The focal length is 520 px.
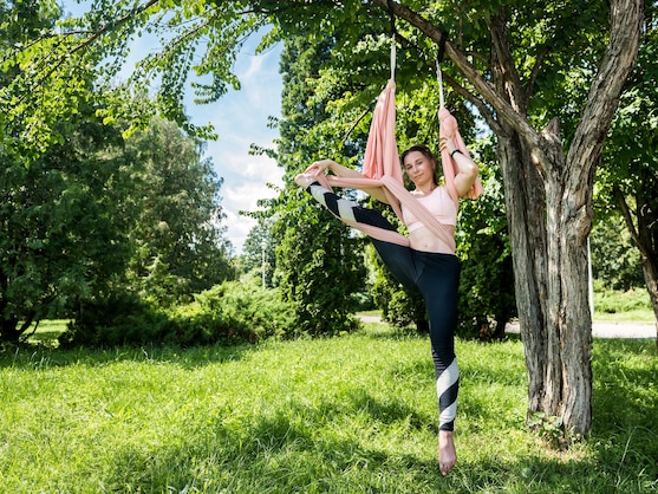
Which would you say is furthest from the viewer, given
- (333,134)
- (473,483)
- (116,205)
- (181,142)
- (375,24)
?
(181,142)

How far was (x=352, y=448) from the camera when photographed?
147 inches

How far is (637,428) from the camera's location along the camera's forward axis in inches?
165

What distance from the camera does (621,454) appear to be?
3682 millimetres

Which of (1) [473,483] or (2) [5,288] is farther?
(2) [5,288]

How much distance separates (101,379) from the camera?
19.5ft

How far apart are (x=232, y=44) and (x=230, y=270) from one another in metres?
20.1

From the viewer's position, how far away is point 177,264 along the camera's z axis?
2346cm

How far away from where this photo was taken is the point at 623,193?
9.15 meters

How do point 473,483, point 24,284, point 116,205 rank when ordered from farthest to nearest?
point 116,205 > point 24,284 > point 473,483

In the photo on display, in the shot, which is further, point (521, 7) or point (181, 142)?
point (181, 142)

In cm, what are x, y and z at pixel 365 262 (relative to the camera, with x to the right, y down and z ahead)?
(100, 43, 1419)

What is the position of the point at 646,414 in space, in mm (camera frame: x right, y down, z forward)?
(2793, 1469, 4614)

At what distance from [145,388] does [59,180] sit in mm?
6156

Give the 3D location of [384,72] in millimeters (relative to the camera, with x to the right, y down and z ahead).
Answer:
(491, -1541, 4612)

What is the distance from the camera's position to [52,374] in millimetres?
6345

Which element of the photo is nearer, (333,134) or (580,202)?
(580,202)

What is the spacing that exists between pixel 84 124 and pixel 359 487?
10.3m

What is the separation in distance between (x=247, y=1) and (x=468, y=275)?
8.26 m

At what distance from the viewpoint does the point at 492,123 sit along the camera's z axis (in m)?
4.45

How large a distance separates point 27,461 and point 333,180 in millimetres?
2673

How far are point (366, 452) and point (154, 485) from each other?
56.8 inches

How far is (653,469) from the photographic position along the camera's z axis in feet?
11.3
